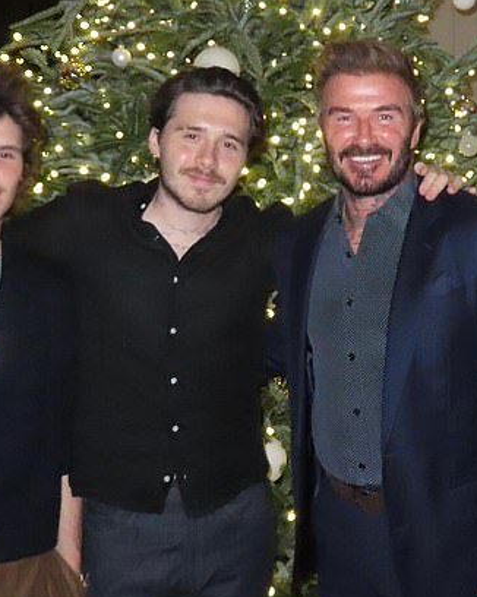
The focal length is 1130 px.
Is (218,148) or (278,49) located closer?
(218,148)

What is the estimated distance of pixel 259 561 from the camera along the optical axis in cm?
247

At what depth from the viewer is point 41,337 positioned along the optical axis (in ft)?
7.29

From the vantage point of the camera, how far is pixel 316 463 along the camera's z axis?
2391 mm

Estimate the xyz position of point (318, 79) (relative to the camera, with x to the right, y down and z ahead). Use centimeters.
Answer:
(17, -47, 240)

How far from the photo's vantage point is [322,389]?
232 centimetres

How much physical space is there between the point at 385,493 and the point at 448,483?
0.40 ft

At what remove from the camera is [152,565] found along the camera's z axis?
7.73ft

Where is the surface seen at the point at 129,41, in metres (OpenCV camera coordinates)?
(-0.30, -0.70, 3.06)

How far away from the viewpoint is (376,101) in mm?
2247

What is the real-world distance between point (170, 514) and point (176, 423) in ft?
0.60

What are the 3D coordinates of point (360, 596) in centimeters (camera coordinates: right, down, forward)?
(24, 59, 229)

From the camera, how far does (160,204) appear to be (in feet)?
8.05

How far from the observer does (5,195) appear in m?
2.18

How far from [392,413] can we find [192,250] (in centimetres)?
56

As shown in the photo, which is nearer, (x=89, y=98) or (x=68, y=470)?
(x=68, y=470)

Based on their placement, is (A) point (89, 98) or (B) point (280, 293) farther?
(A) point (89, 98)

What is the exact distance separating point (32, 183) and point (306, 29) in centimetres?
85

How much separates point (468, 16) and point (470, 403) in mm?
3486

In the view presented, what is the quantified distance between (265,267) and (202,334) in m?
0.22

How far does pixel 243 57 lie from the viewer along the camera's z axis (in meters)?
2.97
